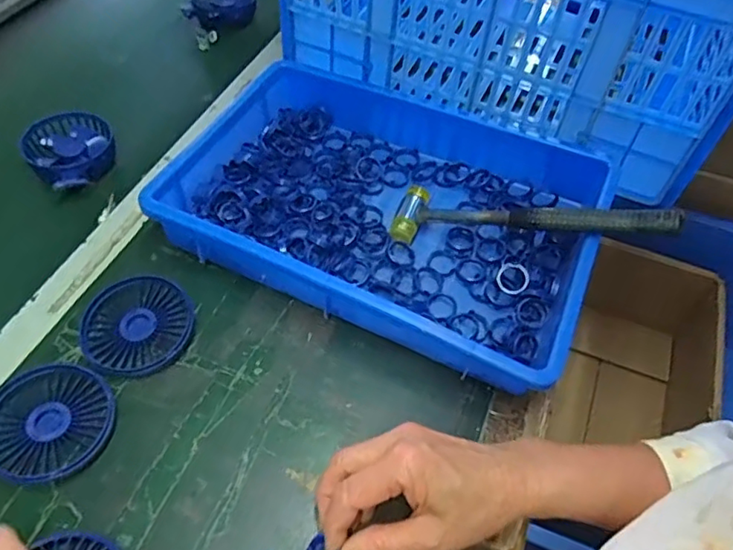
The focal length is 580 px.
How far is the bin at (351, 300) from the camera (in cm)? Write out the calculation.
Edges: (141, 189), (577, 322)
Physical span across the view ≈ 41.9 cm
Span in pixels = √((577 − 141)² + (322 − 189)²) = 456 px
Depth = focal length × physical span ÷ span in pixels = 580 × 41.9 ÷ 456 = 53.3 cm
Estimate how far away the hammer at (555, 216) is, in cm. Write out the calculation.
Edges: (389, 227), (684, 212)
Physical span across the view ≈ 25.3 cm
Span in pixels = √((684 − 389)² + (227 − 212)²) = 295 px
Depth = focal length × physical span ÷ span in pixels = 580 × 25.3 ÷ 295 = 49.7 cm
